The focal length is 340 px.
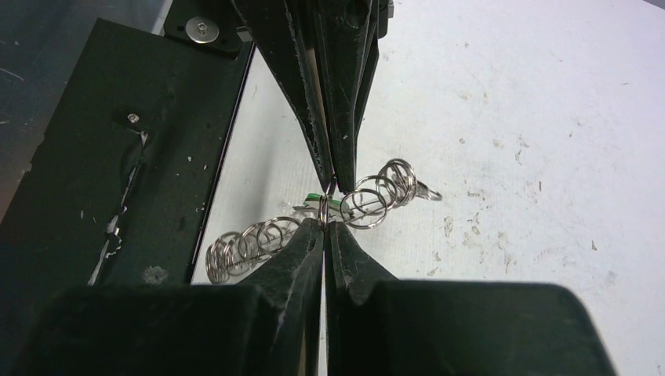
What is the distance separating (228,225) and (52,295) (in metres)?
0.13

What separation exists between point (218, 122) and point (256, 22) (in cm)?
20.4

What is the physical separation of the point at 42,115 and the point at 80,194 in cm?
7.4

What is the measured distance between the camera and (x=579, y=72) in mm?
477

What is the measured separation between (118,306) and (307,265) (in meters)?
0.07

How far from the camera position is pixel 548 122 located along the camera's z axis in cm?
42.9

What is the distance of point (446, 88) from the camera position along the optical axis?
0.40m

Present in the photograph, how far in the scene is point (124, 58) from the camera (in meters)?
0.30

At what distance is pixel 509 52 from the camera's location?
0.45 metres

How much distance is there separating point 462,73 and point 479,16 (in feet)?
0.35

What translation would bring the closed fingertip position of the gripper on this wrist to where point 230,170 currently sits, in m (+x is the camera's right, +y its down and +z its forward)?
(-0.084, -0.033, 0.150)

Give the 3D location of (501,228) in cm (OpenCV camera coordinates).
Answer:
(18.3, 4.4, 36.1)

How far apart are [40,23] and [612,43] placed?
2.390 feet

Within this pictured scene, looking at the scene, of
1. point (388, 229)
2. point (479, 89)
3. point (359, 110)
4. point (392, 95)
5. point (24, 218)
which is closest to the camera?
point (359, 110)

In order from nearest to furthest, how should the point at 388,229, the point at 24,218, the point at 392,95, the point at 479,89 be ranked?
the point at 24,218, the point at 388,229, the point at 392,95, the point at 479,89

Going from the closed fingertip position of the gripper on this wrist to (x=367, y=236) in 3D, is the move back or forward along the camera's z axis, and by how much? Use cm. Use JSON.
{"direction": "forward", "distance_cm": 16.7}

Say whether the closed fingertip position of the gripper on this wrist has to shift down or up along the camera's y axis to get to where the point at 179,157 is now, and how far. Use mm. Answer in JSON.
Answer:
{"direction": "up", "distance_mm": 43}

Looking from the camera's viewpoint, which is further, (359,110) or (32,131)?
(32,131)

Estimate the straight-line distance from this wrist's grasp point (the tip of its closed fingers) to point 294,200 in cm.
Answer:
16.0

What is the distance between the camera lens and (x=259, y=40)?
121 mm

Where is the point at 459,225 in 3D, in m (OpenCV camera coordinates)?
(0.133, 0.039, 0.347)

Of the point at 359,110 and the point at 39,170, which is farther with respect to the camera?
the point at 39,170

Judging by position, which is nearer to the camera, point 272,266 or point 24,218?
point 272,266

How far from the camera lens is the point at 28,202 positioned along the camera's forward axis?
0.813ft

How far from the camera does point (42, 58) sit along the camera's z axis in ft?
0.92

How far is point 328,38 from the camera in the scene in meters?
0.12

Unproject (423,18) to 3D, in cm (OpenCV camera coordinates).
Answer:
(11.5, -20.9, 41.9)
